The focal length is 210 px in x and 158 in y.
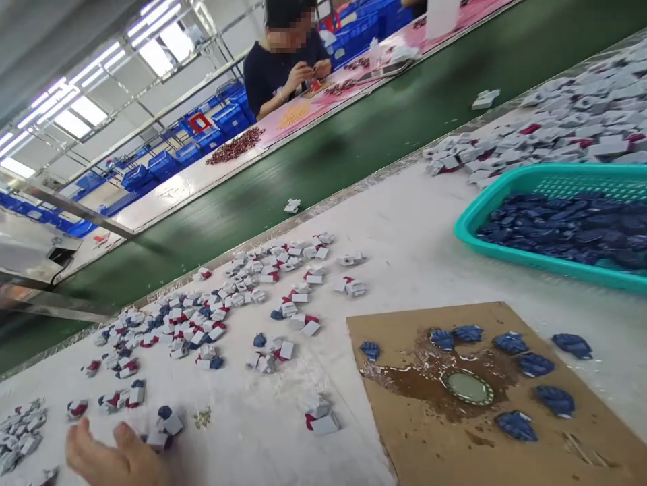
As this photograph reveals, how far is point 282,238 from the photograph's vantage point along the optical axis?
41.4cm

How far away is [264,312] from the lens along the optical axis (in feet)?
1.086

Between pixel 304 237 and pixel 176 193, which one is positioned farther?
pixel 176 193

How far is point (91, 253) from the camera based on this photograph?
0.694 meters

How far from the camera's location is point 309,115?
2.523ft

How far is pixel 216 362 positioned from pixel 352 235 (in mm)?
338

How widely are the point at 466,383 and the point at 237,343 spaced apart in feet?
0.849

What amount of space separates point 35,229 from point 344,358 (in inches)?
55.90

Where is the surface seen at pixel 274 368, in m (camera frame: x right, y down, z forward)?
(-0.063, 0.223, 0.275)

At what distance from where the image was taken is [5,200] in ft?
4.909

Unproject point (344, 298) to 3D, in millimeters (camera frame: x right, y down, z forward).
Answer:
(25, 104, 324)

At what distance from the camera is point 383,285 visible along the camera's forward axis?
0.325 metres

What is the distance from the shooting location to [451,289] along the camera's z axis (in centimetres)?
31.2

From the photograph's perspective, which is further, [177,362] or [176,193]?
[176,193]

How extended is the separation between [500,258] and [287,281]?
0.260 meters

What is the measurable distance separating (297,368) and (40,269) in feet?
4.070

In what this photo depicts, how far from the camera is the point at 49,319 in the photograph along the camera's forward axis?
428mm

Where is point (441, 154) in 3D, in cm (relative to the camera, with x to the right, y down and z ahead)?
(18.1, -19.2, 43.5)

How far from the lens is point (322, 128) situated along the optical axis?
0.735 m

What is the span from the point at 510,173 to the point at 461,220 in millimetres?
98
